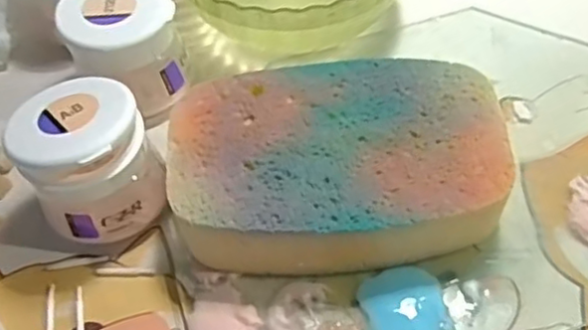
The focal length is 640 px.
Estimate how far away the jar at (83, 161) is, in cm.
26.4
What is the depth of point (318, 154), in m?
0.254
